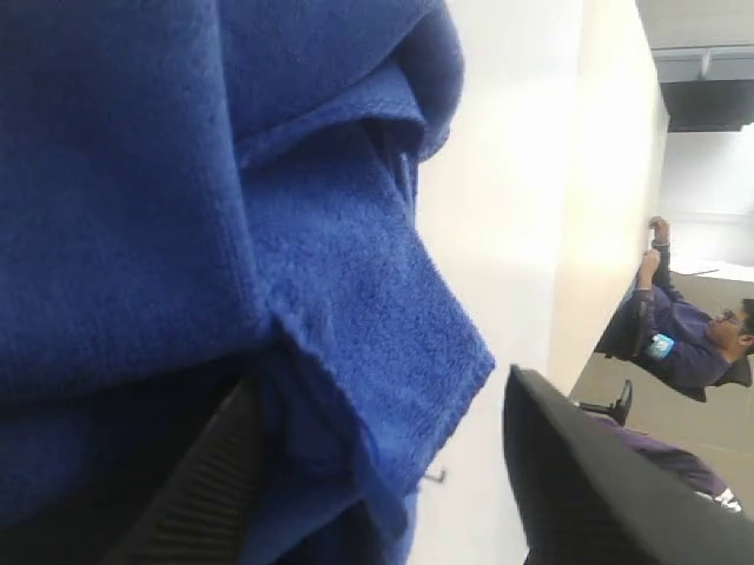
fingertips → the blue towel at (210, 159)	6.1 centimeters.
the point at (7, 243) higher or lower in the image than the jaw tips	Higher.
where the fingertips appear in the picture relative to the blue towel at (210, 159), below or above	Below.
